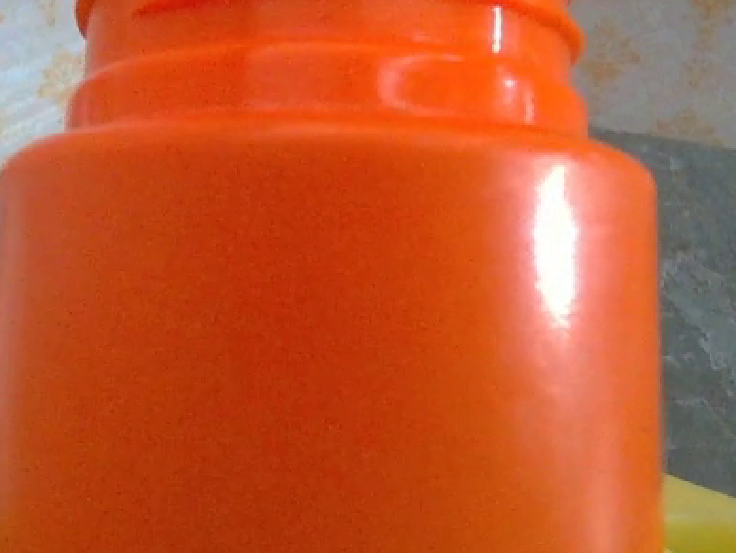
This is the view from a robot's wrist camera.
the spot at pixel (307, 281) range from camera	4.9 centimetres
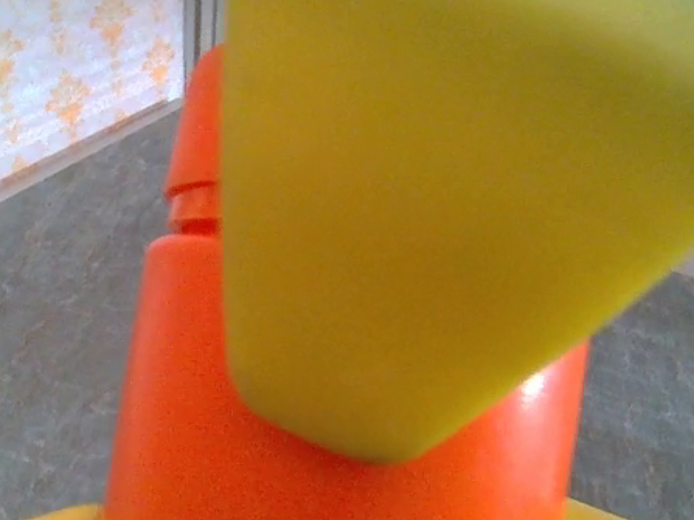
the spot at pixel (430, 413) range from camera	4.6 centimetres
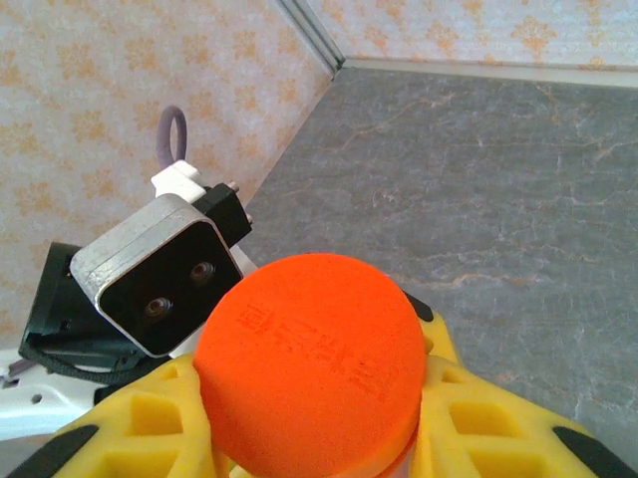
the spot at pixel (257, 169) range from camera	83.0 centimetres
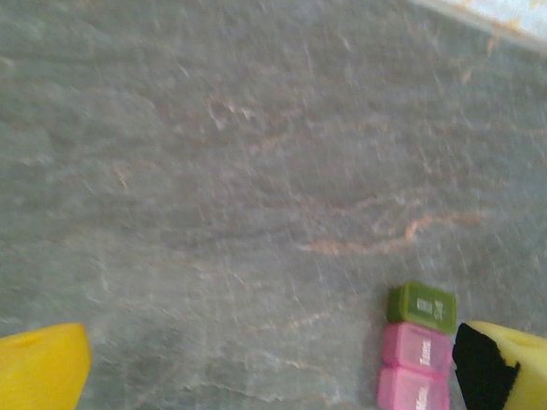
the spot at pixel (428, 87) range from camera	37.0 centimetres
